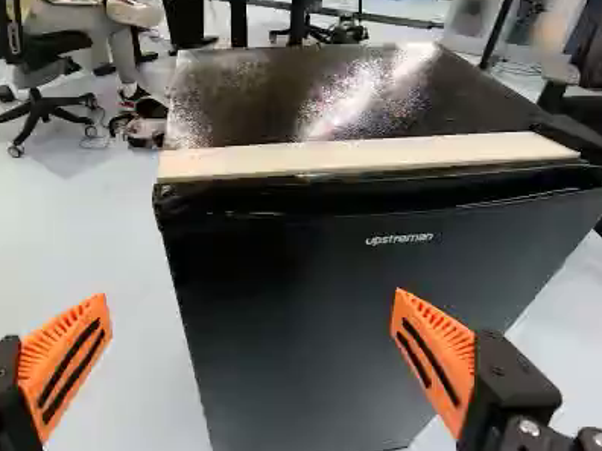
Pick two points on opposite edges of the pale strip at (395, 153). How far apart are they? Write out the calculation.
True size ≈ 42.2 cm
Endpoints: (158, 166), (561, 145)
Size in pixels = √((561 - 158)² + (166 - 145)²) = 404 px
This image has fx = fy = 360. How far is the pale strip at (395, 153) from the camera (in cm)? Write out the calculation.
Distance = focal length × true size / size in pixels = 360 × 42.2 / 404 = 37.6 cm
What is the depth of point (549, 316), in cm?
114.7
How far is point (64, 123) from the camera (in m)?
2.20
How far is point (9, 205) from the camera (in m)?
1.60
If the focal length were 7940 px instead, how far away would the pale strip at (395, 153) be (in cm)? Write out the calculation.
Distance = focal length × true size / size in pixels = 7940 × 42.2 / 404 = 829.4 cm
